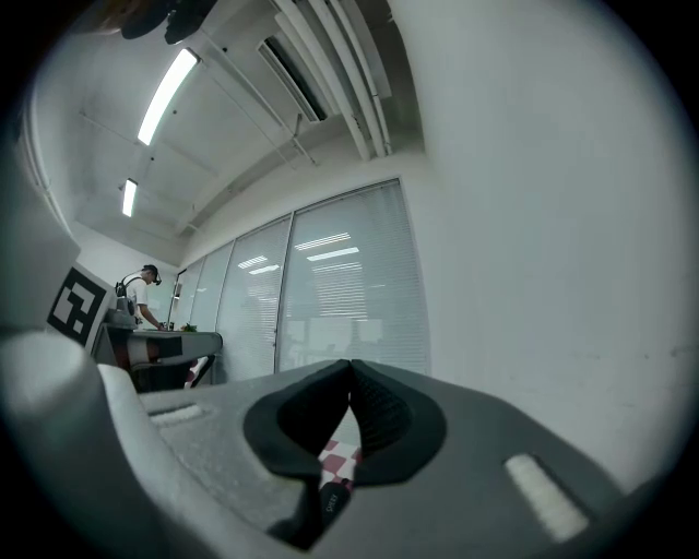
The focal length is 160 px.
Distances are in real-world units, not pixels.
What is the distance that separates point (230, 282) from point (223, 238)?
0.973 metres

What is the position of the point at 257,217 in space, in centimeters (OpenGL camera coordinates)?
(-119.8, 79.9, -187.5)

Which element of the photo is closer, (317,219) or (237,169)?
(317,219)

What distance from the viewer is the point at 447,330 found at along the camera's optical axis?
766 mm

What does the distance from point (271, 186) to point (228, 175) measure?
0.823 metres

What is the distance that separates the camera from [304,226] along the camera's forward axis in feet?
4.850

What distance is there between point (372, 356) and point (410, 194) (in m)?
1.143

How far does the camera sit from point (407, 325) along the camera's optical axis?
0.878m

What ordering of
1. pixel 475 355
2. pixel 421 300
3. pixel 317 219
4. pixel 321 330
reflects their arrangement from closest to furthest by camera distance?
pixel 475 355 → pixel 421 300 → pixel 321 330 → pixel 317 219

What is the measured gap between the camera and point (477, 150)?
0.425 meters

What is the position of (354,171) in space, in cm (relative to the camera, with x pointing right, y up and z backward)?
(3.3, 105.5, -144.0)

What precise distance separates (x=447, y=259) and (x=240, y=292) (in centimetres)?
187.7

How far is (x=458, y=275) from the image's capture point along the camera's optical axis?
82.6 cm

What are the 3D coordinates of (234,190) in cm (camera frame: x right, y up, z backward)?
(-214.2, 165.1, -244.7)

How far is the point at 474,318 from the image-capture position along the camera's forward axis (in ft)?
2.376

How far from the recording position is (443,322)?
78.4 cm

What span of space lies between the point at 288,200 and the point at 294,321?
1.352m

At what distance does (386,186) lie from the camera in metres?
1.265

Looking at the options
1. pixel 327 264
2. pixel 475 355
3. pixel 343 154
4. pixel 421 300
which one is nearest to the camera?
pixel 475 355

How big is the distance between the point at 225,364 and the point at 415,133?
311.4cm

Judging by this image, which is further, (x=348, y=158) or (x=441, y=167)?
(x=348, y=158)

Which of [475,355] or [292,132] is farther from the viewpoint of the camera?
[292,132]

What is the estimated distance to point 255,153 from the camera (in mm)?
1744
